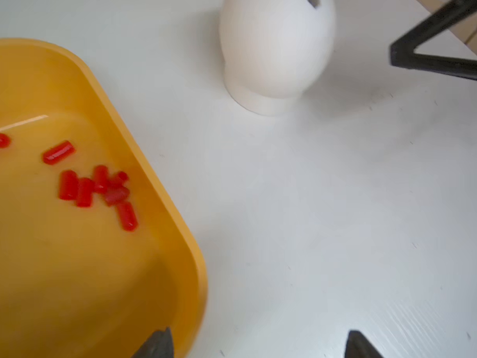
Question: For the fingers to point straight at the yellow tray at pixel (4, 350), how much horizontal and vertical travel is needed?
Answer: Shift 16.4 centimeters left and 7.2 centimeters down.

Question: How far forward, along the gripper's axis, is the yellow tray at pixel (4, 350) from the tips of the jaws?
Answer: I'd say 4.6 centimeters.

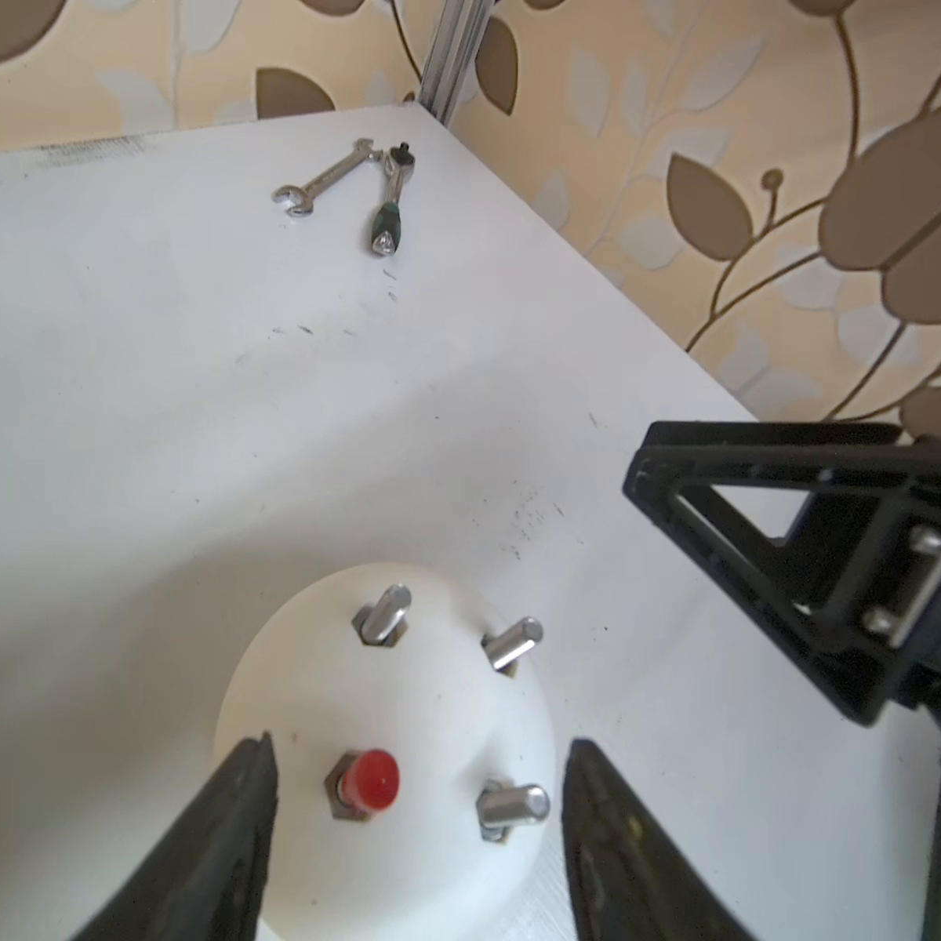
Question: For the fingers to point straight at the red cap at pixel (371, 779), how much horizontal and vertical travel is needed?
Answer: Shift 1.1 centimeters left and 2.7 centimeters down.

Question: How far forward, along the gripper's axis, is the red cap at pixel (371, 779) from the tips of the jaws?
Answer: I'd say 1.6 centimeters.

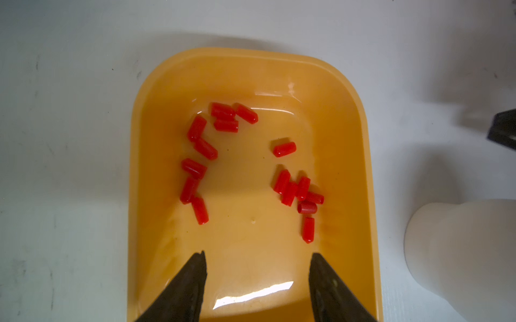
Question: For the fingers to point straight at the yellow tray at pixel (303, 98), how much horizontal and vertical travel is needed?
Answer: Shift 4.6 centimeters right and 5.8 centimeters up.

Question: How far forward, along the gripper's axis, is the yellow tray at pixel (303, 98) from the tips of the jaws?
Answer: I'd say 12.1 centimeters.

